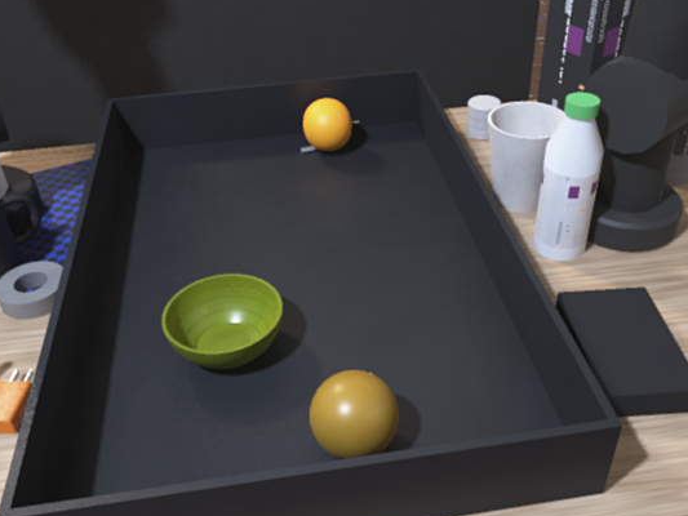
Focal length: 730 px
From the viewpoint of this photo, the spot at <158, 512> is forty-seven centimetres away.
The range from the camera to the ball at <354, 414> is fifty-two centimetres.
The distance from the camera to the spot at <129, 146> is ninety-six centimetres.
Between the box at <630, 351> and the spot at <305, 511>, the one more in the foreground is the spot at <305, 511>.
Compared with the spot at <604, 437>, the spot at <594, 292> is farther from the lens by eighteen centimetres.
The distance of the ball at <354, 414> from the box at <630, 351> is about twenty-five centimetres.
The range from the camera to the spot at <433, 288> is seventy-one centimetres.
